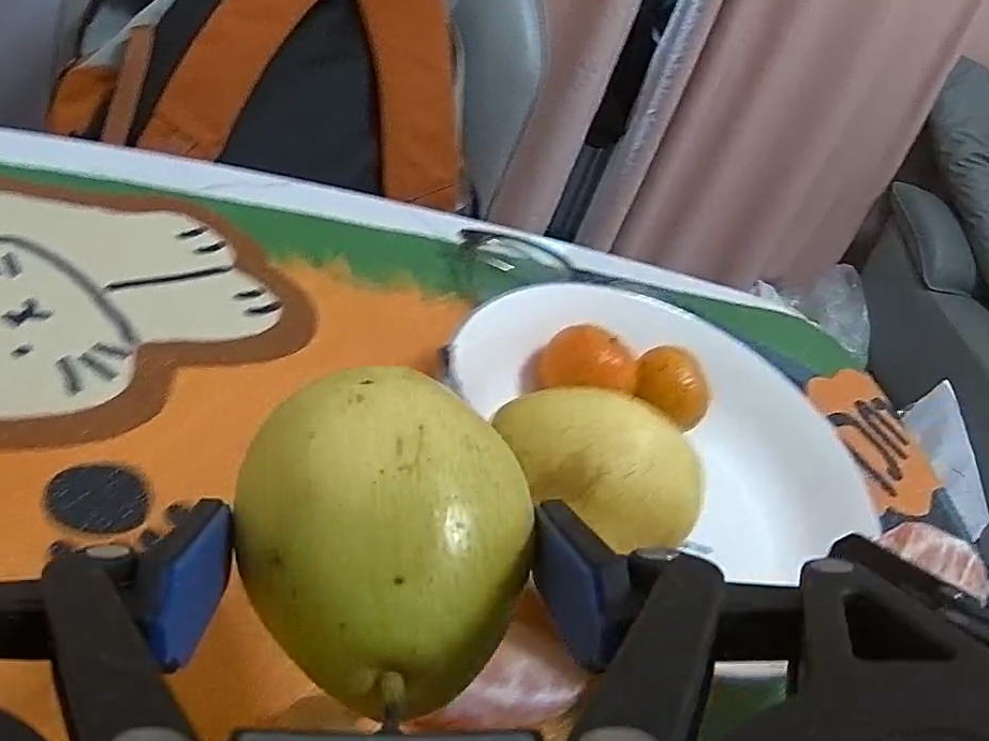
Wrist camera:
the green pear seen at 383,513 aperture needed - 5.5 centimetres
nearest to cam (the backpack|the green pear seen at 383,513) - The green pear
